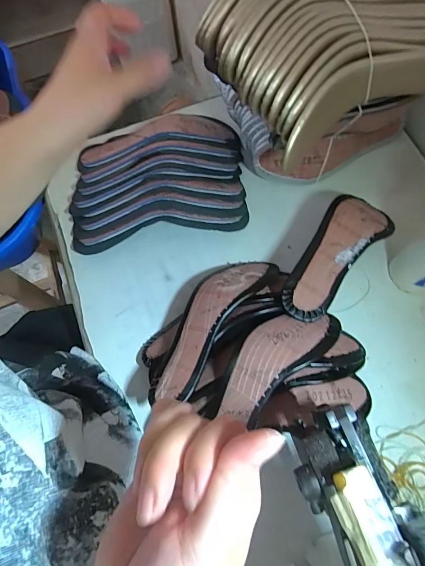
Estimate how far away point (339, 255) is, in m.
0.374
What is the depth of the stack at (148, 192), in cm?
47.0
